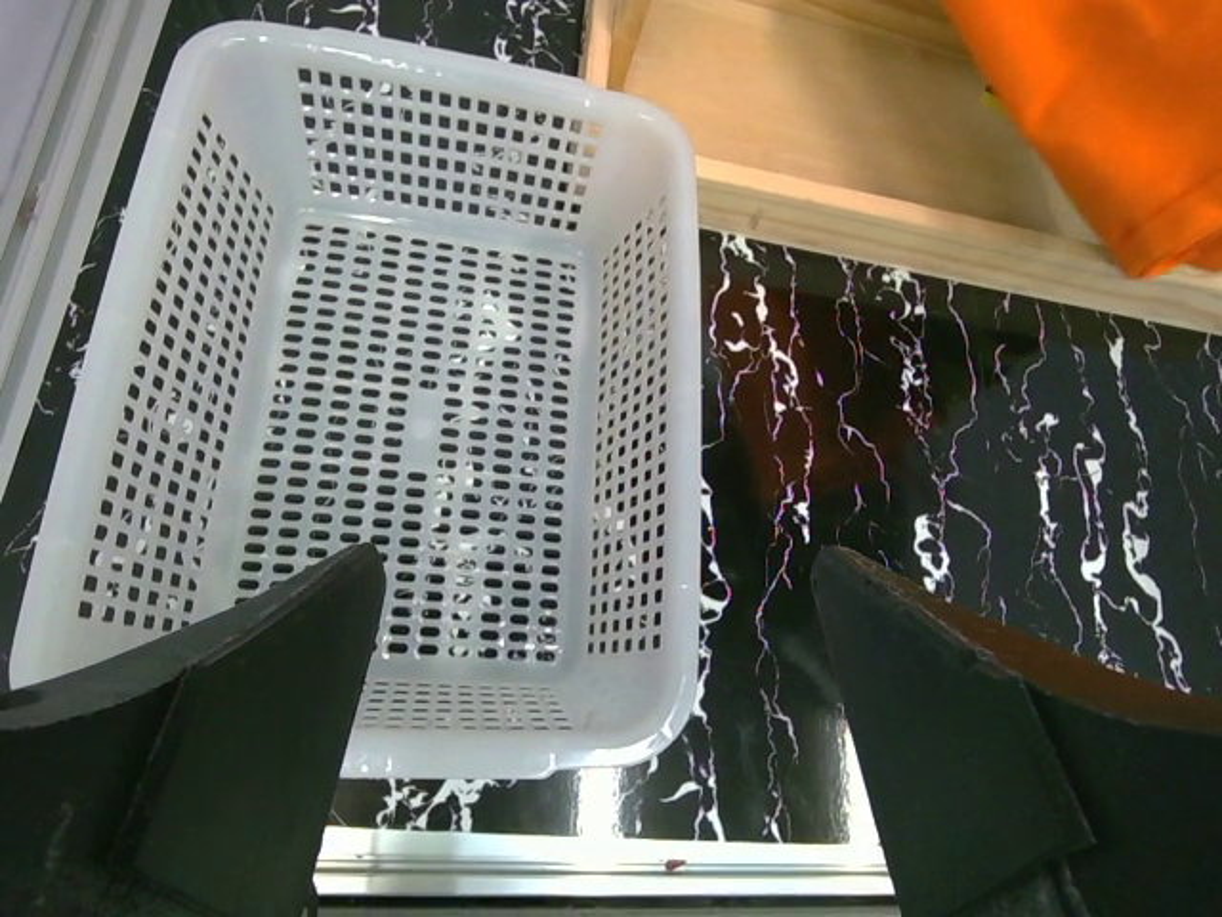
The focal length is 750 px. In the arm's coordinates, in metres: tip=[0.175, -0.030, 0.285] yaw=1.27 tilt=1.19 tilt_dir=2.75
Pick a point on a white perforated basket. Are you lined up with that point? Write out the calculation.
White perforated basket: at (401, 314)
Where the gripper would land if it went straight down: (497, 651)
Gap right in the image ~ -0.069 m
Gap up in the image ~ 0.195 m
Image right, in the arm's axes = (cos(yaw), sin(yaw)) = (cos(1.27), sin(1.27)) = (0.296, 0.955)
Image up, in the arm's axes = (-sin(yaw), cos(yaw)) = (-0.955, 0.296)
Move = gap right * image right + gap up * image up = -0.069 * (0.296, 0.955) + 0.195 * (-0.955, 0.296) = (-0.207, -0.008) m
Goal = tip + move = (0.175, -0.030) + (-0.207, -0.008) = (-0.032, -0.038) m
Length of the move = sqrt((-0.207)**2 + (-0.008)**2) = 0.207 m
Lined up (within 0.02 m)? 0.207 >= 0.02, so no
